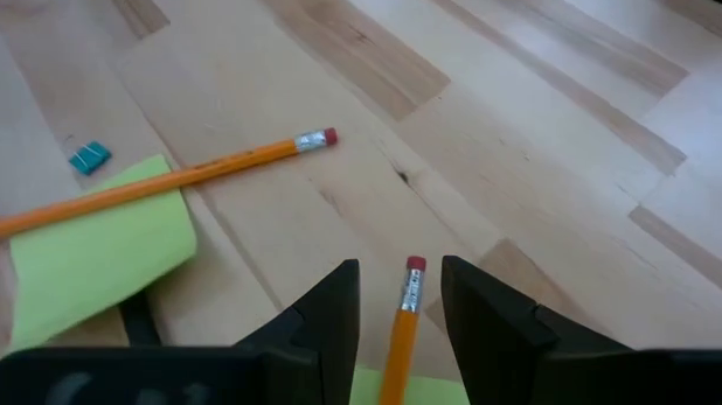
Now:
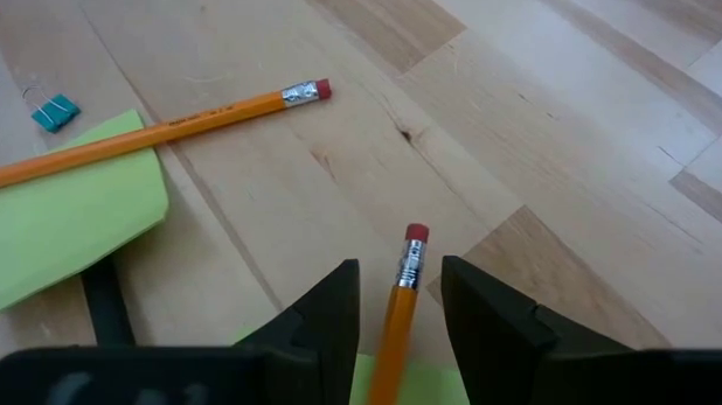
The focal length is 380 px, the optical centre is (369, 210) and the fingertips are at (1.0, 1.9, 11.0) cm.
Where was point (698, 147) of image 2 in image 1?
[650, 185]
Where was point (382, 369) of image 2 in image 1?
[389, 383]
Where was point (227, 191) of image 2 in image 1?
[247, 228]
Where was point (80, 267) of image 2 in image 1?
[118, 299]
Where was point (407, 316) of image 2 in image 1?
[409, 336]
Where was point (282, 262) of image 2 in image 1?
[297, 290]
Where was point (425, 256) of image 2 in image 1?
[424, 283]
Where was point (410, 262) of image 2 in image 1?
[411, 288]
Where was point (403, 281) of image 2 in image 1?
[405, 305]
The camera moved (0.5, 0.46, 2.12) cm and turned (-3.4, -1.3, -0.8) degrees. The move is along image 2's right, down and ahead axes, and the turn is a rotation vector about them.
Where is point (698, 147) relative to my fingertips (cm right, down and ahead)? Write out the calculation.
Match in image 1: (650, 185)
Lens distortion: small
With the camera's turn undone = (650, 185) rotated by (3.4, 1.3, 0.8) degrees = (666, 166)
Parallax in x = 666 - 698 = -32 px
Pixels from centre = 666 - 369 = 297 px
Depth = (focal length * move right - pixels from centre * move ahead) / parallax = (380 * 0.5 - 297 * 2.12) / (-32) = (190 - 629.64) / (-32) = -439.64 / (-32) = 13.7 cm
Right of the camera ~ 12.0 cm
Down from the camera ~ -2.3 cm
Offset = (right, down, depth) - fingertips = (12.0, -2.3, 13.7) - (1.0, 1.9, 11.0) = (11.0, -4.2, 2.7) cm
Between the fingers? no
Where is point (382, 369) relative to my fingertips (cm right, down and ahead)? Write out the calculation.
Match in image 1: (389, 383)
Lens distortion: small, but the point shifts too little to triangulate reliably
Depth ~ 10.6 cm
Right of the camera = (x - centre x) * depth / focal length = (382 - 369) * 10.6 / 380 = 0.4 cm
Down from the camera = (y - centre y) * depth / focal length = (369 - 210) * 10.6 / 380 = 4.4 cm
Offset = (right, down, depth) - fingertips = (0.4, 4.4, 10.6) - (1.0, 1.9, 11.0) = (-0.6, 2.5, -0.4) cm
Between the fingers? no
